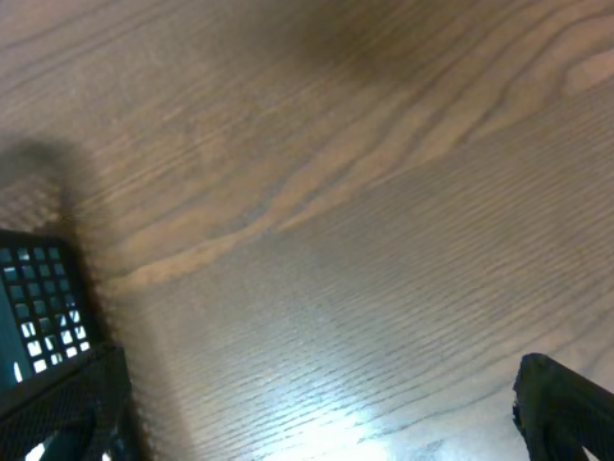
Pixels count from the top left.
1. gripper has to go right for the dark perforated basket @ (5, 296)? Write 1 for yes and 0 for no.
0
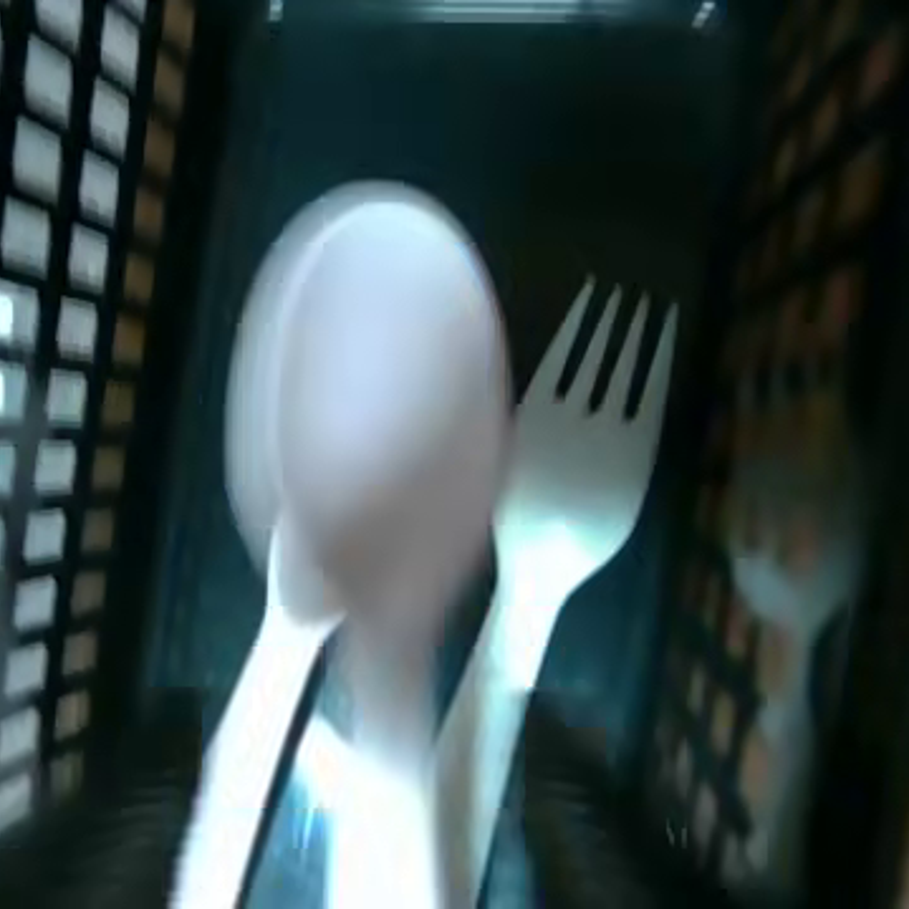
2. gripper has to go right for the fork @ (574, 518)? Write 1 for yes and 0 for no.
1
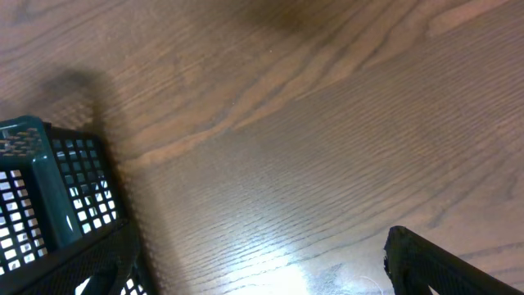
3. gripper has to go right for the dark perforated basket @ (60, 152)? Write 1 for yes and 0 for no.
0
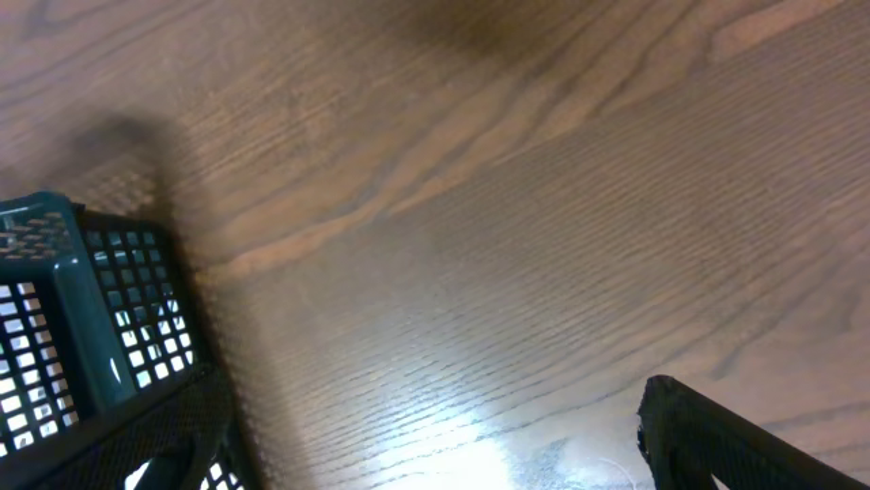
4. gripper has to go right for the dark perforated basket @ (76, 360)? Write 1 for yes and 0 for no.
0
